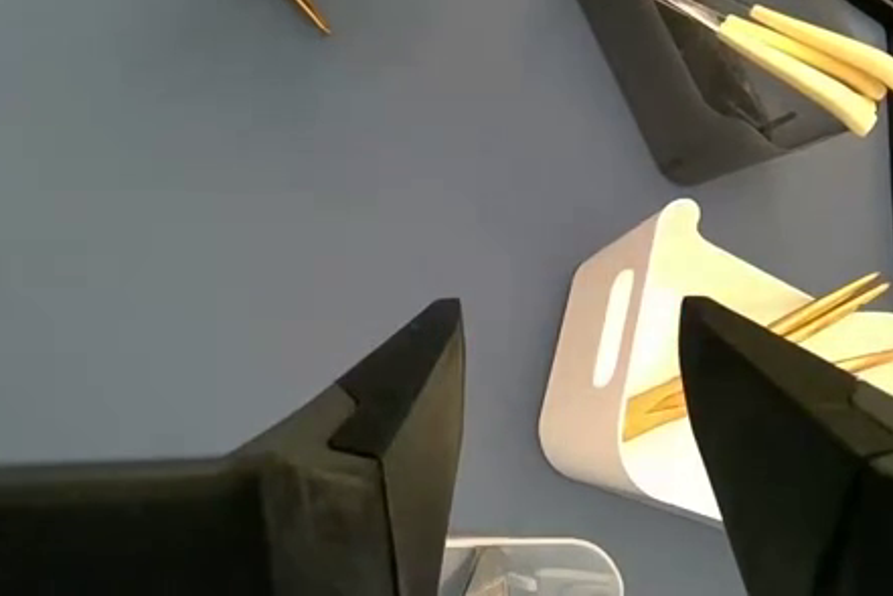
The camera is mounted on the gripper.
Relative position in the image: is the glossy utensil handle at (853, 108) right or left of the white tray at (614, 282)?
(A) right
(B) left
A
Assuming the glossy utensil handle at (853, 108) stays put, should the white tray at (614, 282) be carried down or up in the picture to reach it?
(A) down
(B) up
B
